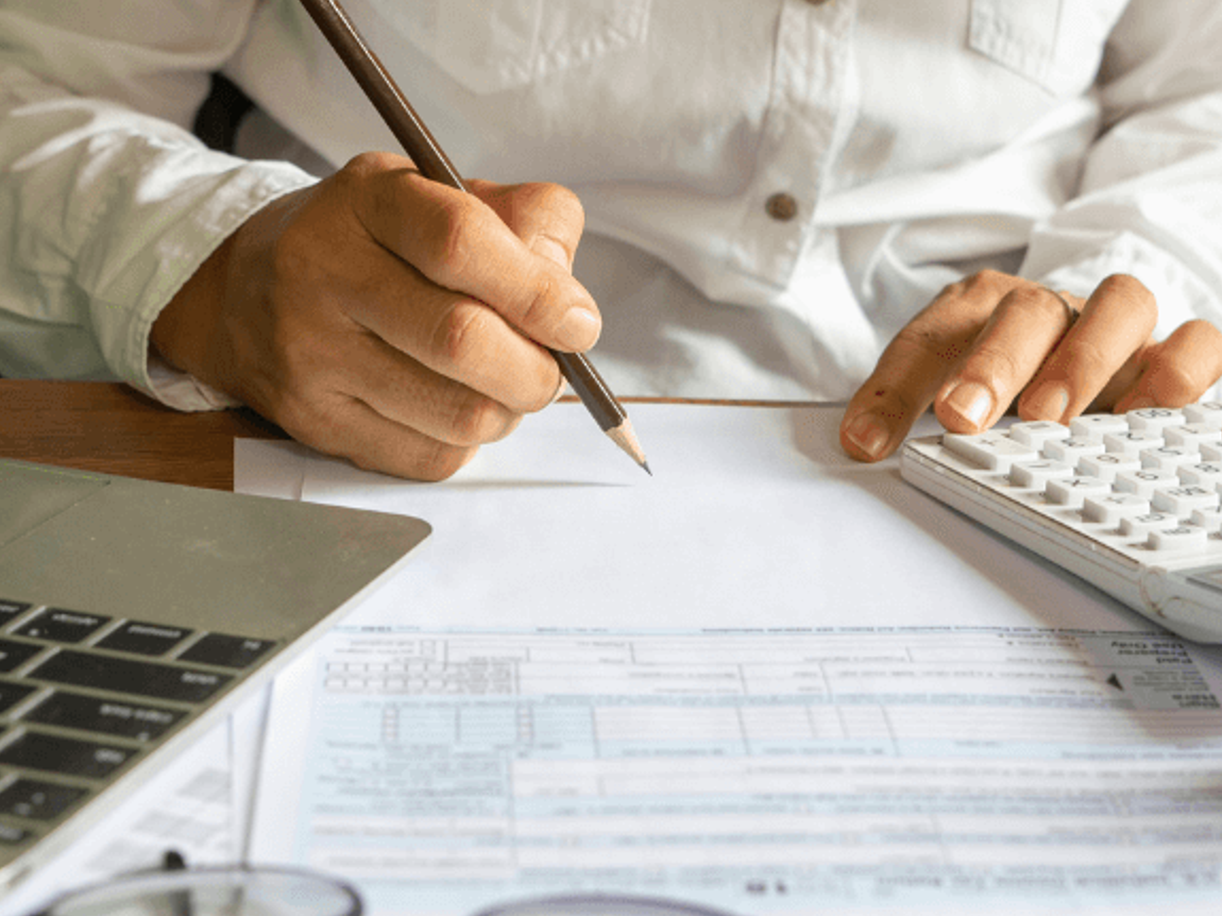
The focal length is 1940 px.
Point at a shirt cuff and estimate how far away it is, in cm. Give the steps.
Position in the image: (175, 275)
Edge pixels: (126, 381), (253, 162)
Size in the image = √((253 − 126)² + (381 − 162)²) = 253 px
Actual size ≈ 6.7 cm
Depth = focal length × actual size ÷ size in the image = 1940 × 6.7 ÷ 253 = 51.4 cm
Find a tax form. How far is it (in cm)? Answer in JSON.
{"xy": [806, 734], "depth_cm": 33.7}
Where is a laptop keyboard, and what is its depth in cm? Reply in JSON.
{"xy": [49, 698], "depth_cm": 32.0}
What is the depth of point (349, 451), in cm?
46.6
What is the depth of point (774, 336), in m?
0.669
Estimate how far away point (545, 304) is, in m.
0.442
